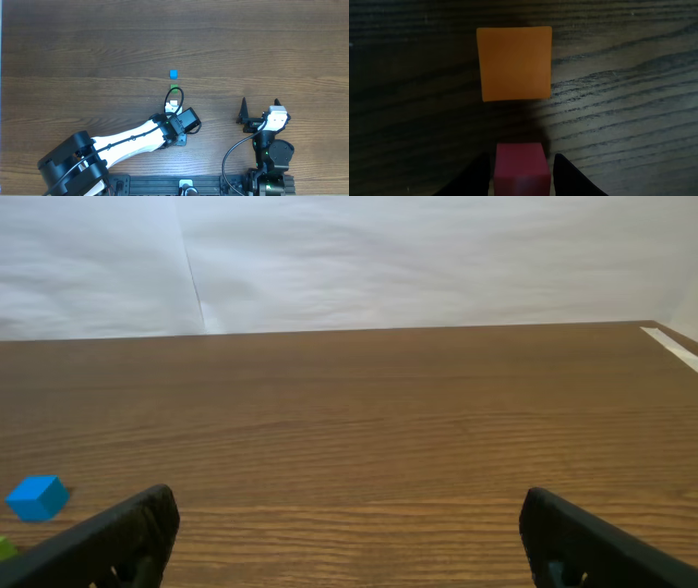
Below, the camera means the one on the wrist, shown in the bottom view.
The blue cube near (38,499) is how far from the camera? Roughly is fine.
About 30 centimetres from the camera.

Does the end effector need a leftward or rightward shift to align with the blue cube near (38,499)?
Hmm, left.

